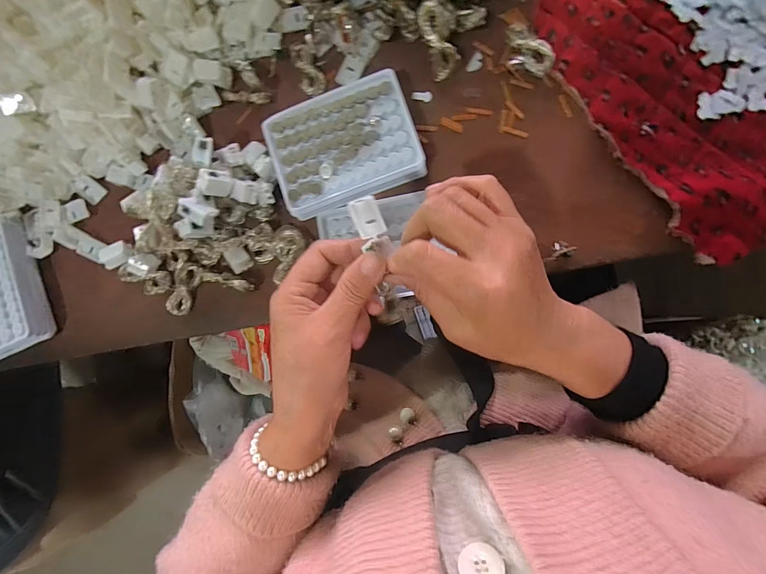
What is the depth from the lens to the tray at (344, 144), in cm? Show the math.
Edges: (275, 170), (413, 119)
Real size parallel to the image plane: about 13.6 cm
Size in pixels = sqrt((413 - 275)^2 + (170 - 119)^2) = 147 px
Focal length: about 360 px
Depth = focal length * real size / size in pixels = 360 * 13.6 / 147 = 33.3 cm
